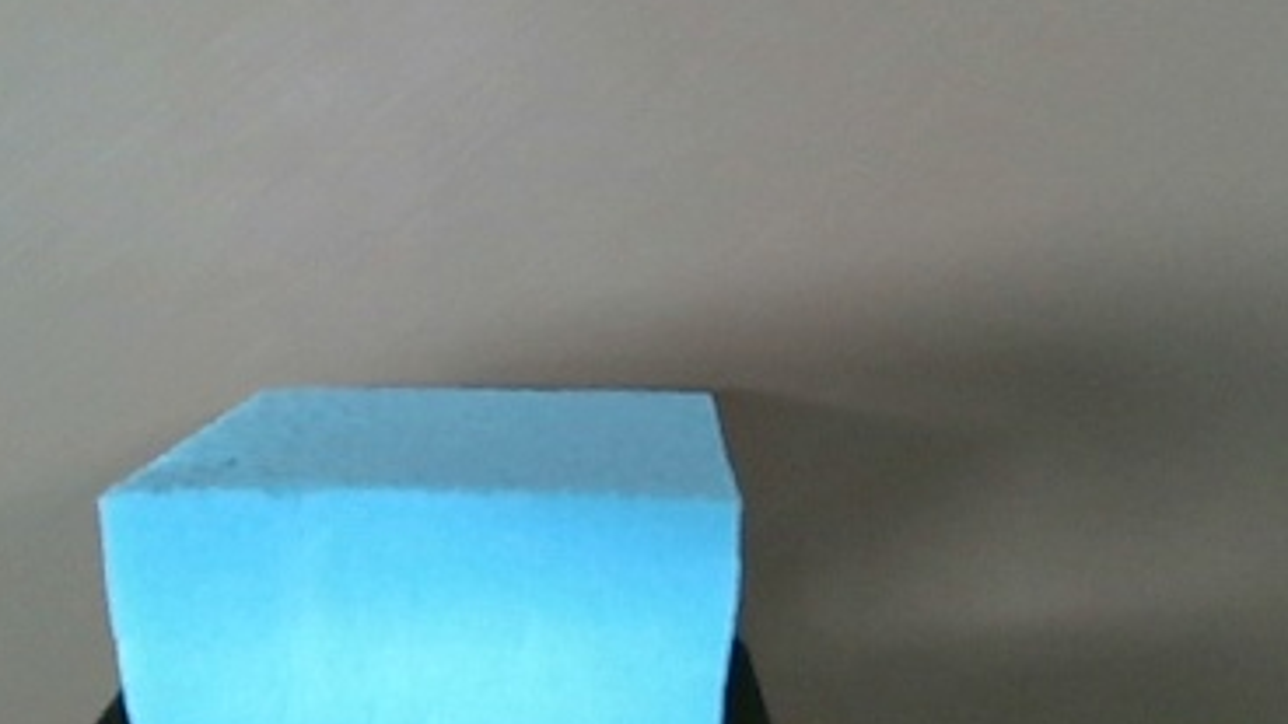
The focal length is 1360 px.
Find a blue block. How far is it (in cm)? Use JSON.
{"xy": [425, 617], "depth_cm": 12.2}
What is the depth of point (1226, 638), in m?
0.191
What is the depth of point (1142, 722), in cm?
19.2
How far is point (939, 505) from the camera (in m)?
0.195
